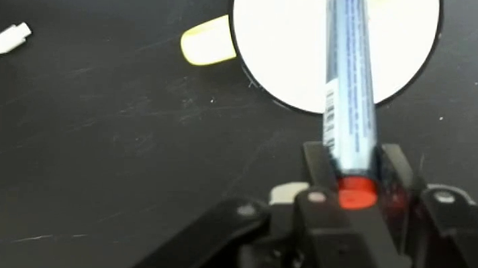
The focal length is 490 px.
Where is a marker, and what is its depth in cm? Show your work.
Pixel: (350, 61)
Opposite edges: (325, 66), (370, 66)
Apparent size = 370 - 325 = 45 px
True size ≈ 1.7 cm
Distance from the camera = focal length · true size / apparent size = 490 · 1.7 / 45 = 18.5 cm
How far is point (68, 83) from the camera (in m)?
0.33
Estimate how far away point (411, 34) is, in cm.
22.8
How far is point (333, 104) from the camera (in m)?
0.18
